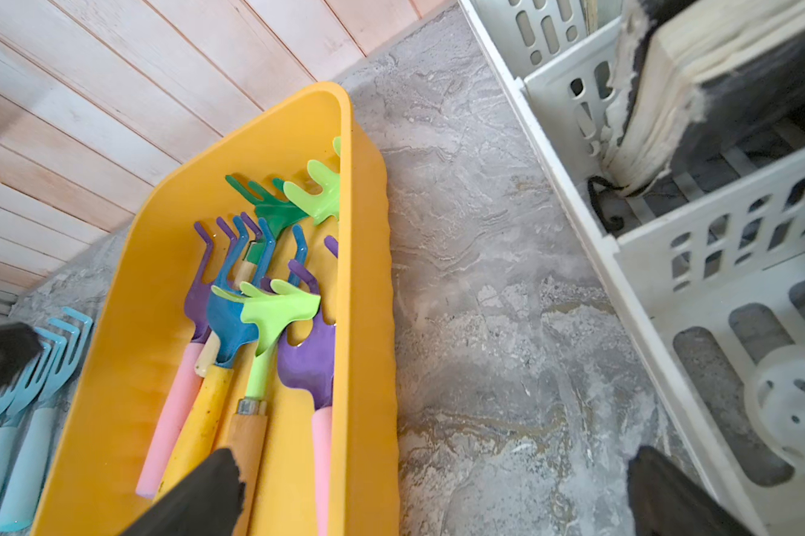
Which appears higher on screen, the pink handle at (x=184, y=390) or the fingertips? the pink handle at (x=184, y=390)
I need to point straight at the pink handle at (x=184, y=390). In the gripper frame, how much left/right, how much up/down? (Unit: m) left: 0.19 metres / down: 0.14 metres
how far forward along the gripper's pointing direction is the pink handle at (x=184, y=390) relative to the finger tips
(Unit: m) 0.16 metres
